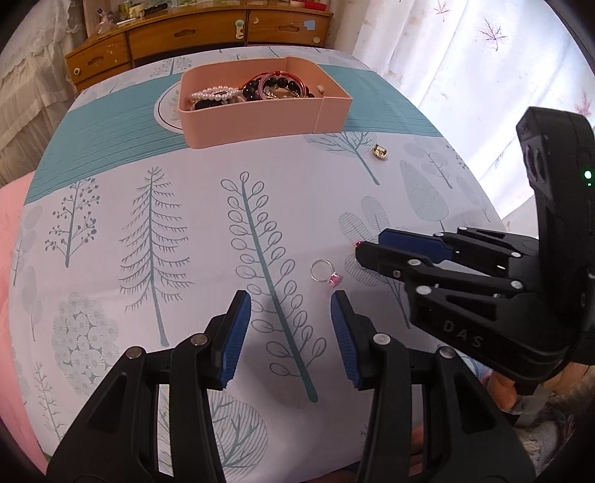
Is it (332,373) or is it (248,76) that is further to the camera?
(248,76)

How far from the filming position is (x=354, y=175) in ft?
0.72

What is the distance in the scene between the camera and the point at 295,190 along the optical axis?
0.20m

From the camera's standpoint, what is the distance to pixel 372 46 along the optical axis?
513 mm

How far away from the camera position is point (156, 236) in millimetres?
162

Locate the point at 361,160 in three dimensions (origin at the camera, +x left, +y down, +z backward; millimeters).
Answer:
(-76, -80, -233)

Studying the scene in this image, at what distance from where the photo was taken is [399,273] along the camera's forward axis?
122 mm

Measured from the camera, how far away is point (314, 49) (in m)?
0.42

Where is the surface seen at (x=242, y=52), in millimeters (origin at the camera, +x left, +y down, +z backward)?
(103, -379, -360)

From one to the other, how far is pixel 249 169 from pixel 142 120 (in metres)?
0.18

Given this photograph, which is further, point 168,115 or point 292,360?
point 168,115

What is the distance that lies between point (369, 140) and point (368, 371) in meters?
0.26

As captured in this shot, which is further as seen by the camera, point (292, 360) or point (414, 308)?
point (292, 360)

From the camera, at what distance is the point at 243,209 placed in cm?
18.4

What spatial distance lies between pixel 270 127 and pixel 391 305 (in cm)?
20.2

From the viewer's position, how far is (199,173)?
195mm

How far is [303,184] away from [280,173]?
2.3 cm
